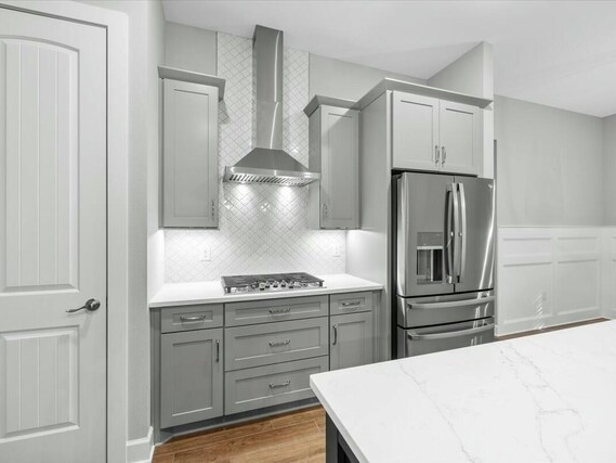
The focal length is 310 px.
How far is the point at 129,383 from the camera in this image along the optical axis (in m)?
1.81

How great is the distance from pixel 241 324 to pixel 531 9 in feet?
10.9

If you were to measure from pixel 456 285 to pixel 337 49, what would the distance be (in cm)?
244

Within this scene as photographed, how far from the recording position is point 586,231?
4535mm

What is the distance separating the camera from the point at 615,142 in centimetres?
460

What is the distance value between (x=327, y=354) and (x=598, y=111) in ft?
17.7

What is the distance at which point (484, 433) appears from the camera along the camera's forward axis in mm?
631

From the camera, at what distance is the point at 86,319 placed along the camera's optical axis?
5.62 feet

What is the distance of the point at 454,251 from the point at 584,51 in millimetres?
2540

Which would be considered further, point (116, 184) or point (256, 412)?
point (256, 412)

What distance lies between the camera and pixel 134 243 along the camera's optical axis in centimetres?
182

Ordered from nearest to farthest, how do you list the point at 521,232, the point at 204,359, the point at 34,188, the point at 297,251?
1. the point at 34,188
2. the point at 204,359
3. the point at 297,251
4. the point at 521,232

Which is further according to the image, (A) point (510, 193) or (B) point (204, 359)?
(A) point (510, 193)

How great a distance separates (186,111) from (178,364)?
177cm

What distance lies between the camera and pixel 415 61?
10.5 feet

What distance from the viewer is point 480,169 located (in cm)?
278

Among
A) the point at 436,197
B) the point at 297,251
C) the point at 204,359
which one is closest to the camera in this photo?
the point at 204,359

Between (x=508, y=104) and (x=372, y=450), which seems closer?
(x=372, y=450)

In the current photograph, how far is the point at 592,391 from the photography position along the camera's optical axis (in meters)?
0.80

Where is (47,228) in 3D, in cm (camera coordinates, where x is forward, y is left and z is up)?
(165, 140, 2)

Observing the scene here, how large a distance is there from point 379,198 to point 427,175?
410mm

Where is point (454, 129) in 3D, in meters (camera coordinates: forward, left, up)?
(2.68, -1.28, 0.89)

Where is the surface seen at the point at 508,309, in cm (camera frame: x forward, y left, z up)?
(386, -253, -98)
